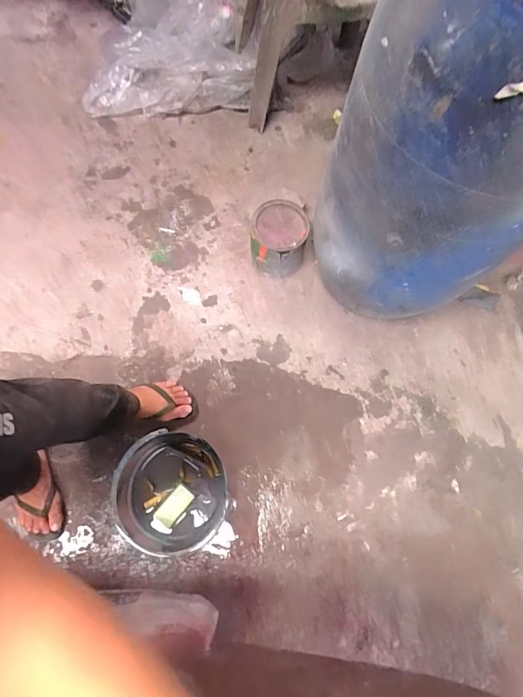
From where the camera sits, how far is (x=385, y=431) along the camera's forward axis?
1224mm

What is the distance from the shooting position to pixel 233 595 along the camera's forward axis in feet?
3.570

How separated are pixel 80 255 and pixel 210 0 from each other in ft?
3.174

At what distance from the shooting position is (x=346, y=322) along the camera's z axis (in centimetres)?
132.2

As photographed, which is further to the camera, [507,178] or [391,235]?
[391,235]

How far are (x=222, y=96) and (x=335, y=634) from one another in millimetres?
1693

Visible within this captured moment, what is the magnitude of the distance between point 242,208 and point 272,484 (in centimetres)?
86.6

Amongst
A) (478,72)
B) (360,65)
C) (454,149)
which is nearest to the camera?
(478,72)

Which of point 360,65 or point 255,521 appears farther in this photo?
point 255,521

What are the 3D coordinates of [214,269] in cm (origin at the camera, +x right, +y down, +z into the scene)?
(-15.3, -25.6, 135.5)

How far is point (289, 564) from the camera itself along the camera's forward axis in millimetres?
1103

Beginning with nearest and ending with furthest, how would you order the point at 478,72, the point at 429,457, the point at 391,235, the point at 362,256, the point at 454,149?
the point at 478,72, the point at 454,149, the point at 391,235, the point at 362,256, the point at 429,457

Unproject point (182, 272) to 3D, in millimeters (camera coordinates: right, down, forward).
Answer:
(-249, -241, 1322)

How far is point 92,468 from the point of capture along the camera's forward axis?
1.134m

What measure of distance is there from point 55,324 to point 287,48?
1202 mm

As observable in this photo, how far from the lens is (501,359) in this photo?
52.21 inches

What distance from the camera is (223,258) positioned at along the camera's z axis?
1.362 meters

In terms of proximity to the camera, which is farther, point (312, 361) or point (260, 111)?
point (260, 111)

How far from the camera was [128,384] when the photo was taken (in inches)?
47.71

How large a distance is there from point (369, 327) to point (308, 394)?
0.974 feet

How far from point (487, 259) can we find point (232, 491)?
2.776 ft

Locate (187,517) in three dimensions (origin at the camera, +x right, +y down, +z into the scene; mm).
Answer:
(-178, 404, 1005)

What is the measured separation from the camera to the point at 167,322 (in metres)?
1.279
